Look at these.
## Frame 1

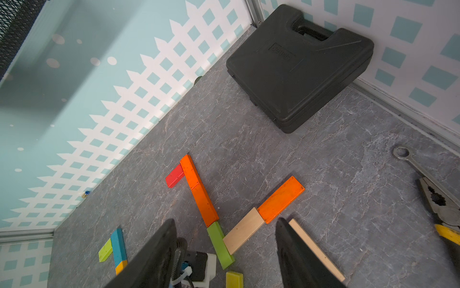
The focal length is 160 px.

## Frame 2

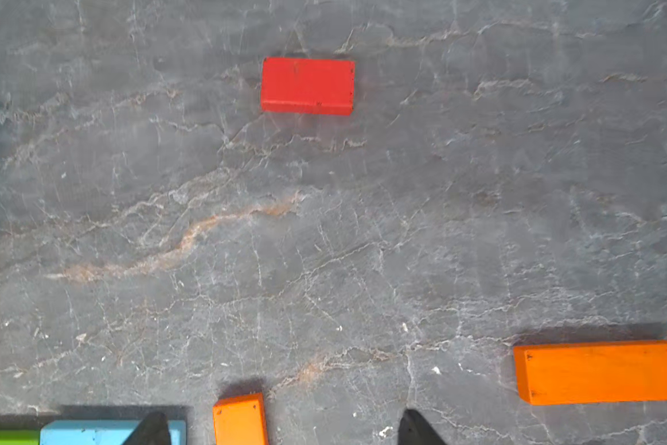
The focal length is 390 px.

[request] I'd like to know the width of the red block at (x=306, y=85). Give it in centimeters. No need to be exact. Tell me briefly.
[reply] 3 cm, roughly.
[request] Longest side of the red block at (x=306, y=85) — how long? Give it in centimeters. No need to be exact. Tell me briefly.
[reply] It measures roughly 6 cm.
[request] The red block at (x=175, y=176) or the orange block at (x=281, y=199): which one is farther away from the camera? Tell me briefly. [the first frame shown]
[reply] The red block is further away.
